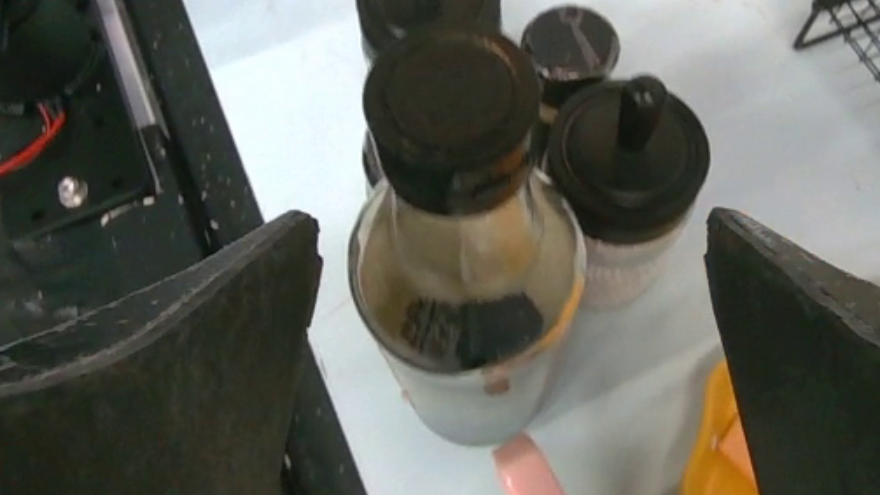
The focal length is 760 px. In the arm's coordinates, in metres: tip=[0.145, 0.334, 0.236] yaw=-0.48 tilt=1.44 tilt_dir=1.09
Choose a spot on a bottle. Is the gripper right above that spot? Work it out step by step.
Bottle: pixel (467, 244)
Where the gripper would land: (511, 227)
Offset right in the image: about -0.009 m
Offset up in the image: about 0.000 m
Image right, in the arm's axes = (cos(yaw), sin(yaw)) = (cos(-0.48), sin(-0.48)) = (0.887, -0.462)
Image up, in the arm's axes = (-sin(yaw), cos(yaw)) = (0.462, 0.887)
Move = offset right * image right + offset up * image up = -0.009 * (0.887, -0.462) + 0.000 * (0.462, 0.887) = (-0.008, 0.004) m
New position = tip + move = (0.145, 0.334) + (-0.008, 0.004) = (0.137, 0.338) m
Length of the move = sqrt((-0.008)^2 + 0.004^2) = 0.009 m
Lined up (within 0.02 m)? 0.009 < 0.02, so yes
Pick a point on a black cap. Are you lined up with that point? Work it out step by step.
Black cap: pixel (628, 139)
Where the gripper would land: (511, 227)
Offset right in the image: about 0.043 m
Offset up in the image: about 0.081 m
Image right, in the arm's axes = (cos(yaw), sin(yaw)) = (cos(-0.48), sin(-0.48)) = (0.887, -0.462)
Image up, in the arm's axes = (-sin(yaw), cos(yaw)) = (0.462, 0.887)
Move = offset right * image right + offset up * image up = 0.043 * (0.887, -0.462) + 0.081 * (0.462, 0.887) = (0.076, 0.052) m
New position = tip + move = (0.145, 0.334) + (0.076, 0.052) = (0.221, 0.386) m
Length of the move = sqrt(0.076^2 + 0.052^2) = 0.092 m
Lined up (within 0.02 m)? 0.092 >= 0.02, so no
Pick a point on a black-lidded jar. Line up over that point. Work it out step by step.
Black-lidded jar: pixel (571, 42)
Where the gripper would land: (511, 227)
Offset right in the image: about 0.024 m
Offset up in the image: about 0.134 m
Image right, in the arm's axes = (cos(yaw), sin(yaw)) = (cos(-0.48), sin(-0.48)) = (0.887, -0.462)
Image up, in the arm's axes = (-sin(yaw), cos(yaw)) = (0.462, 0.887)
Move = offset right * image right + offset up * image up = 0.024 * (0.887, -0.462) + 0.134 * (0.462, 0.887) = (0.083, 0.108) m
New position = tip + move = (0.145, 0.334) + (0.083, 0.108) = (0.228, 0.442) m
Length of the move = sqrt(0.083^2 + 0.108^2) = 0.136 m
Lined up before the move (within 0.02 m)? 0.136 >= 0.02, so no
